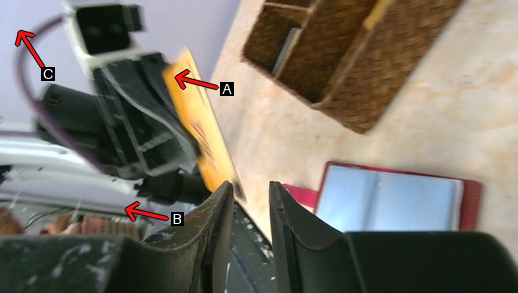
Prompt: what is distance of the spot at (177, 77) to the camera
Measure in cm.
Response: about 16.4cm

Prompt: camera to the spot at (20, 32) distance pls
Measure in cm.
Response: about 59.9cm

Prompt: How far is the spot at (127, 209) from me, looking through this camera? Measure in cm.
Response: about 84.3cm

